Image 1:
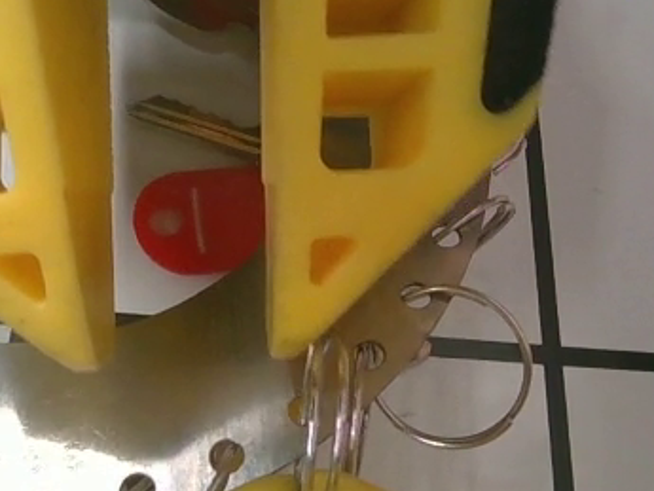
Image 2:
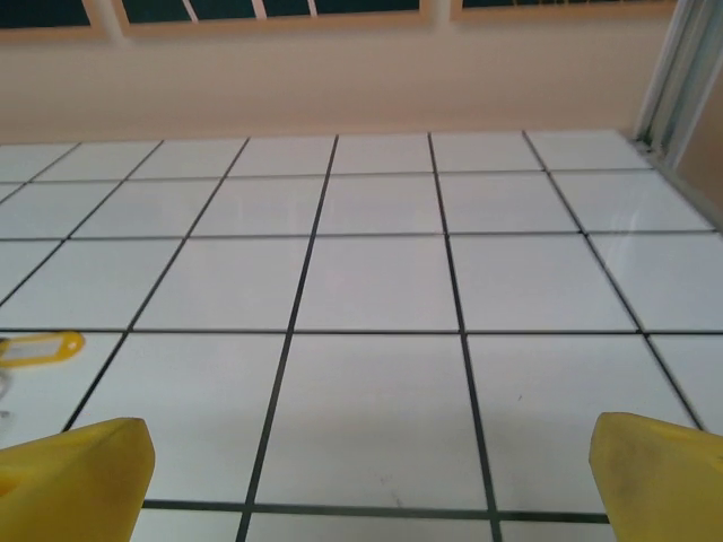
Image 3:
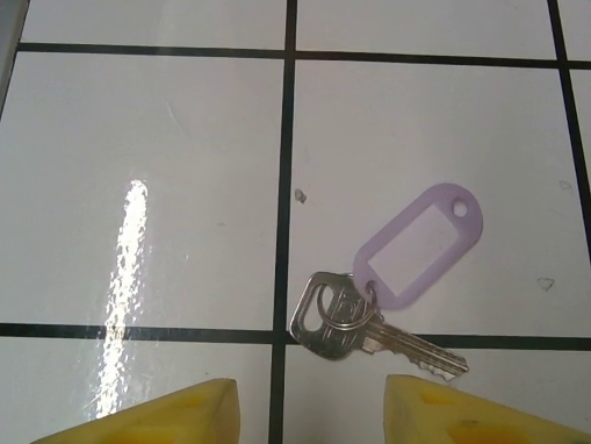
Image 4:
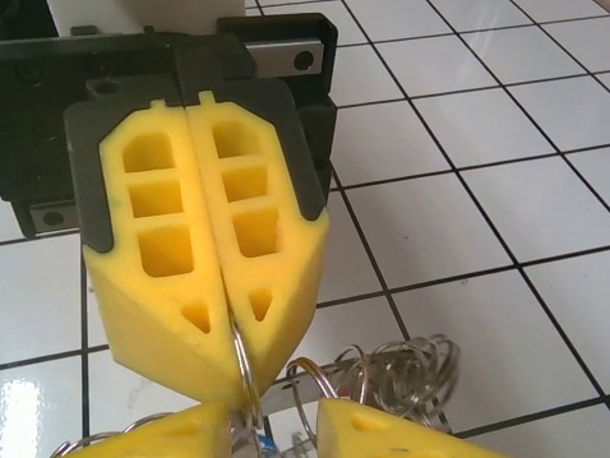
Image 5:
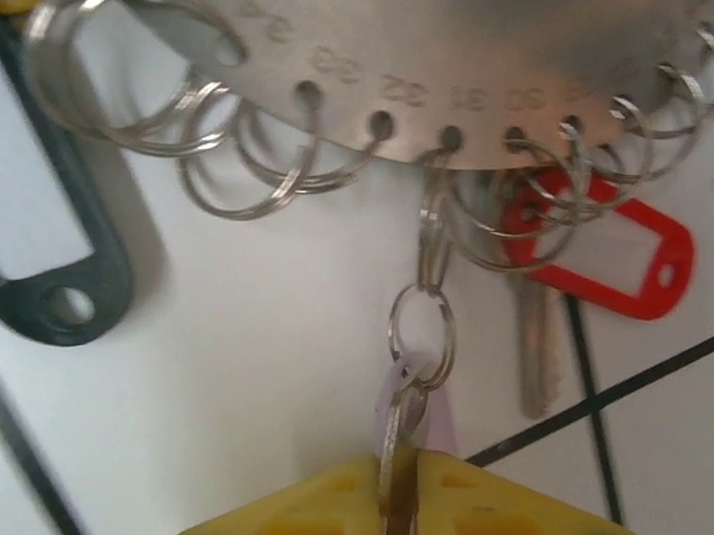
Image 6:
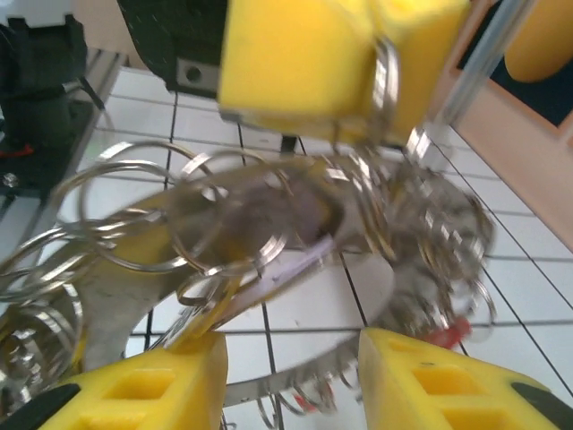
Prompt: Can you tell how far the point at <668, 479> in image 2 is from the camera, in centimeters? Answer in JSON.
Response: {"result_cm": 7.1}

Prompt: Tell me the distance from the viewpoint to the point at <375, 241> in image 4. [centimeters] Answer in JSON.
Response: {"result_cm": 37.4}

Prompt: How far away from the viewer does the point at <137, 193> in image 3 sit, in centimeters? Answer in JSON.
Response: {"result_cm": 15.0}

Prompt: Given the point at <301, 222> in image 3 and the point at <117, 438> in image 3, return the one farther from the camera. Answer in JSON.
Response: {"result": "point at <301, 222> in image 3"}

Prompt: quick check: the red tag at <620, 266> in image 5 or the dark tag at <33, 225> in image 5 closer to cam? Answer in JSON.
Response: {"result": "dark tag"}

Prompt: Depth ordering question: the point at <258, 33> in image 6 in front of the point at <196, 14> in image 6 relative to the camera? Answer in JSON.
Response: {"result": true}

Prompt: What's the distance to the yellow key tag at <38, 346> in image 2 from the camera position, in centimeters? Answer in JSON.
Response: {"result_cm": 26.2}

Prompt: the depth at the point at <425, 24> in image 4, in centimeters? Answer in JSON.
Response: {"result_cm": 58.1}

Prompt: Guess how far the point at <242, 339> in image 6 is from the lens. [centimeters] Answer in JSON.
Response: {"result_cm": 30.3}

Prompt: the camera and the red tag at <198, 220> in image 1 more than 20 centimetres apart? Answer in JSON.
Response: {"result": false}

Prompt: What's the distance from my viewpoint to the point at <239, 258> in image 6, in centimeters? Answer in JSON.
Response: {"result_cm": 7.5}

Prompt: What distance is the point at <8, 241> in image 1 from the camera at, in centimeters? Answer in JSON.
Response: {"result_cm": 6.9}

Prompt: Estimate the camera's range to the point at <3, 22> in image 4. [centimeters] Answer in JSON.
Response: {"result_cm": 20.1}

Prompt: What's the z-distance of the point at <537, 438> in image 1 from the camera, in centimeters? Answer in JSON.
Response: {"result_cm": 14.2}

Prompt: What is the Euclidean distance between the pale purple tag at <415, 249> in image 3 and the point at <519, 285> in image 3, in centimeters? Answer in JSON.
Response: {"result_cm": 3.4}

